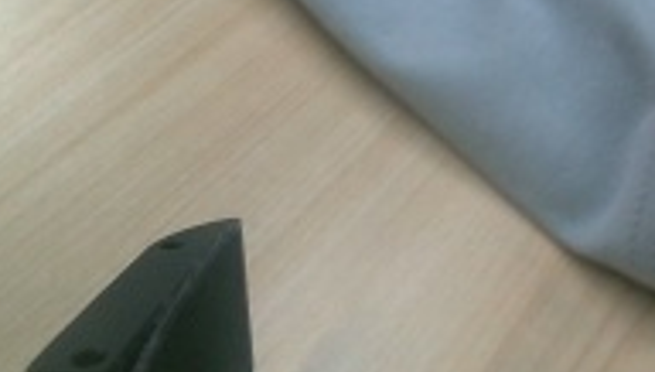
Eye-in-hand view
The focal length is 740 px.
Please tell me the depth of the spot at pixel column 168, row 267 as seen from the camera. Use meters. About 0.084 meters
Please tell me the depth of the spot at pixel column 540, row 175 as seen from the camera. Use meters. About 0.142 meters
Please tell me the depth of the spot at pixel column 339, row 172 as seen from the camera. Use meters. About 0.152 meters
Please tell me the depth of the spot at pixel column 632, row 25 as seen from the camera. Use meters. About 0.133 meters
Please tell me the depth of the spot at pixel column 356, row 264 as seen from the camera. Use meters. About 0.139 meters
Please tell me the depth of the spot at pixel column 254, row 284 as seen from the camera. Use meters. About 0.136 meters
